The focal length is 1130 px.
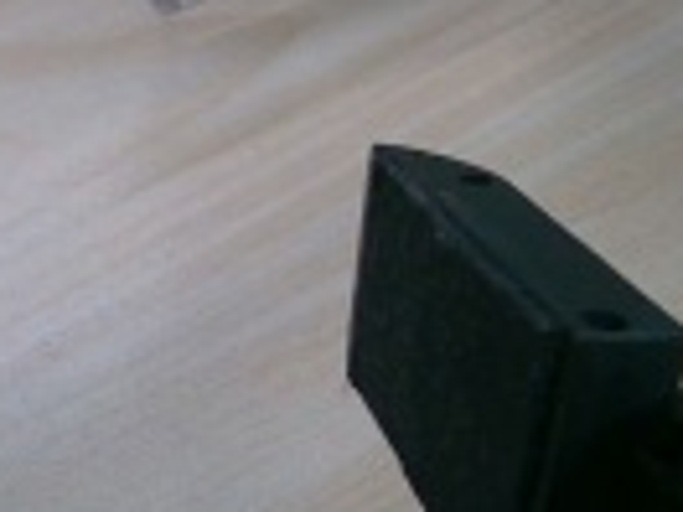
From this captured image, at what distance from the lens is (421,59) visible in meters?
0.212

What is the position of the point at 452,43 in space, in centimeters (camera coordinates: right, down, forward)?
(1.9, -3.9, 21.6)

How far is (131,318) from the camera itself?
0.168 metres

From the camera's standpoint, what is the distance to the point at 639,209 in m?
0.205

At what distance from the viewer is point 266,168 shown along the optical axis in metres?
0.190

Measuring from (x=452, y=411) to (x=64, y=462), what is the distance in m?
0.075

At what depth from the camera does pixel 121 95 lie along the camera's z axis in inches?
7.52

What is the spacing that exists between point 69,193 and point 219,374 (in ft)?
0.127

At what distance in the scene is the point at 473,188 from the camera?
0.345 feet

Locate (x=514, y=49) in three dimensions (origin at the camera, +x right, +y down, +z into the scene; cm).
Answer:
(3.0, -3.8, 21.9)

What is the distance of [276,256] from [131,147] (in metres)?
0.031

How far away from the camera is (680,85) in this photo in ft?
0.733

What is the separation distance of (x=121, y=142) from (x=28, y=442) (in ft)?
0.184

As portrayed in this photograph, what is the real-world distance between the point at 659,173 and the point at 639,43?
3.0 cm

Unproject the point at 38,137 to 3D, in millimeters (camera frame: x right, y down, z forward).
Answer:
(-50, -20, 182)

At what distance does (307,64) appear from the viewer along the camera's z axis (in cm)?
20.5

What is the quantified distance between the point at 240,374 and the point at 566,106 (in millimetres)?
83

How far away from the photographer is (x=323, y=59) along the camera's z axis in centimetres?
20.6
